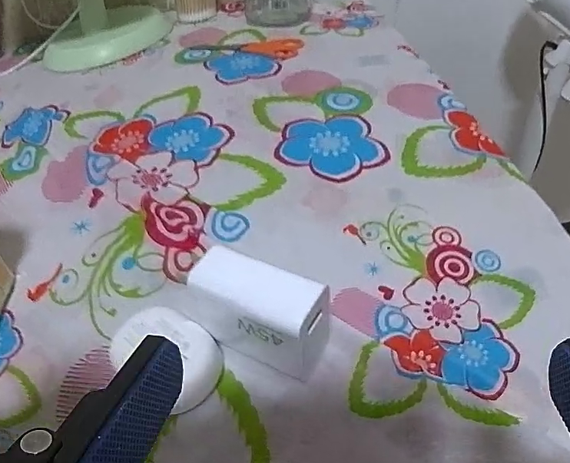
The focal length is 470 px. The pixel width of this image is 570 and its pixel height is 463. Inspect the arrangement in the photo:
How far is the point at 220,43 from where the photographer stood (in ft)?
1.64

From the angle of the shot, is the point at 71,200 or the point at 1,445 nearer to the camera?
the point at 1,445

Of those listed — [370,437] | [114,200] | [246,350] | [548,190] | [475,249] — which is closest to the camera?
[370,437]

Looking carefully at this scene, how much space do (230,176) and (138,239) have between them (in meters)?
0.08

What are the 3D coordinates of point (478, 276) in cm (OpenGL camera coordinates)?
(10.3, -2.5, -23.9)

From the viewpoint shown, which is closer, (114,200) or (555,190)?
(114,200)

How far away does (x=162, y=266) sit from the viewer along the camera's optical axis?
26.4cm

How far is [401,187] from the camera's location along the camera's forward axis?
0.30 metres

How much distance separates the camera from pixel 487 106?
0.80 meters

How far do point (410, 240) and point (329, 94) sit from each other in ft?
0.59

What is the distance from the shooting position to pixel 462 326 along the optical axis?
21.8 cm

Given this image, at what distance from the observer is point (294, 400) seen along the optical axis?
20.0 centimetres

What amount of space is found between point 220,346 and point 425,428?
0.334 ft

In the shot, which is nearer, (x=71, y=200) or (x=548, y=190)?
(x=71, y=200)

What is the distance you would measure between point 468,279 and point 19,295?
262 mm

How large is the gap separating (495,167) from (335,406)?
0.21 metres

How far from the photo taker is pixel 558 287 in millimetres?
227

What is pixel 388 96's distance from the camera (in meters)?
0.39

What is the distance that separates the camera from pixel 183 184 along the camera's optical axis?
31.7 cm

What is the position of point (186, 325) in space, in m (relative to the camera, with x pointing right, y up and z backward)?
(-0.045, -0.043, -0.210)

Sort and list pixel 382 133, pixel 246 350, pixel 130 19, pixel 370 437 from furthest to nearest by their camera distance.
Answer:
pixel 130 19
pixel 382 133
pixel 246 350
pixel 370 437

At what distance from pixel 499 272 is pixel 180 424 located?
0.597ft

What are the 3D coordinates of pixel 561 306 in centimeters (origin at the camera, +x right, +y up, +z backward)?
(14.4, -4.2, -21.8)
